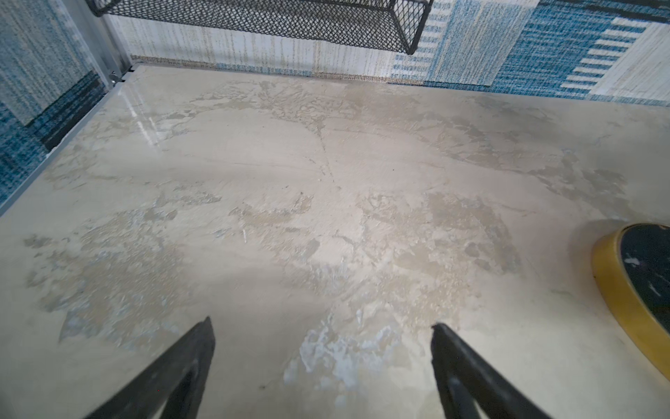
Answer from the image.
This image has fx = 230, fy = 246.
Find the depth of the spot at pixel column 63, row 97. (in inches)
11.8 in

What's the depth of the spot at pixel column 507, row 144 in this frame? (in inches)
12.2 in

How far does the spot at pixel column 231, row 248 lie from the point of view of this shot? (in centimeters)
18.5 cm

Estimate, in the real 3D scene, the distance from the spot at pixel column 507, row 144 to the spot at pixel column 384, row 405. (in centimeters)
32.8 cm

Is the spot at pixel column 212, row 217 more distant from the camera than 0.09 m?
Yes

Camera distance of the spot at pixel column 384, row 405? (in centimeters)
13.6 cm

